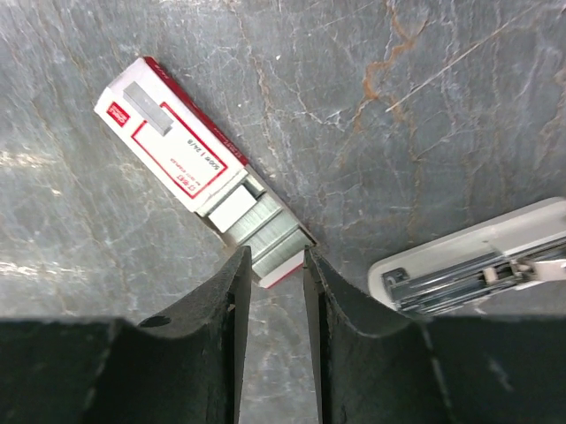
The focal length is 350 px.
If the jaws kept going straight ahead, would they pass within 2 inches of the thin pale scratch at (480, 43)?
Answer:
no
